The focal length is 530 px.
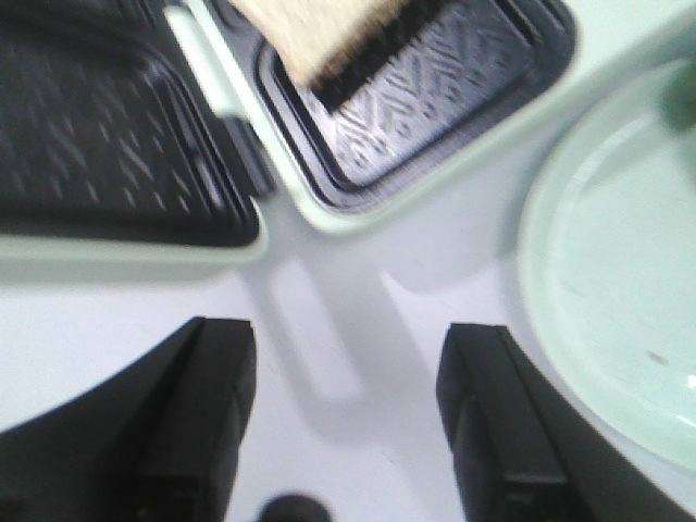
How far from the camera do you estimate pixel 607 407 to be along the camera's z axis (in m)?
0.24

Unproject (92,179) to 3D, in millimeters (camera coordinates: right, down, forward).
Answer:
(-84, -19, 177)

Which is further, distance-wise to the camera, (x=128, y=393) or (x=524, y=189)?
(x=524, y=189)

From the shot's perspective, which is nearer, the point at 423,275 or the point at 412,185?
the point at 412,185

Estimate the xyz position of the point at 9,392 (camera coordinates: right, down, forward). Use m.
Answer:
(-0.258, 0.118, 0.409)

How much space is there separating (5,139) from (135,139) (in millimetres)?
49

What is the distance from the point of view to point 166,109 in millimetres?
239

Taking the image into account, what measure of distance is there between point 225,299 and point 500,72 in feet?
0.70

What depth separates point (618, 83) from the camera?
26.0 cm

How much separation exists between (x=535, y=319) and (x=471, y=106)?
0.332ft

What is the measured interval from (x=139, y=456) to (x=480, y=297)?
0.23m

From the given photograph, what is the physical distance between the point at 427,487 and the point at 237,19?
271mm

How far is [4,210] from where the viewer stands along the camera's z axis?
14.7cm

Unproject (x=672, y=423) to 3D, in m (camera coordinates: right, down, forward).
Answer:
(0.141, 0.081, 0.234)

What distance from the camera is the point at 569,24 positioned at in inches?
8.70

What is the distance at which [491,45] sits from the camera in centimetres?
23.6

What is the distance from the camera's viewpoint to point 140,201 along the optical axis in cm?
18.8

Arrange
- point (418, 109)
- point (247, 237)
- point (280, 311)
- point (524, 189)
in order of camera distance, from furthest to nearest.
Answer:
point (280, 311) → point (524, 189) → point (418, 109) → point (247, 237)

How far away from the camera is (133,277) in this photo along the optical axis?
0.598 feet

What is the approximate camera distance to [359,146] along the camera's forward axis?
0.841 feet

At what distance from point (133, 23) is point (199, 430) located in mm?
239

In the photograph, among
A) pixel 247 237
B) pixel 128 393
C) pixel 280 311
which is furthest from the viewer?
pixel 280 311
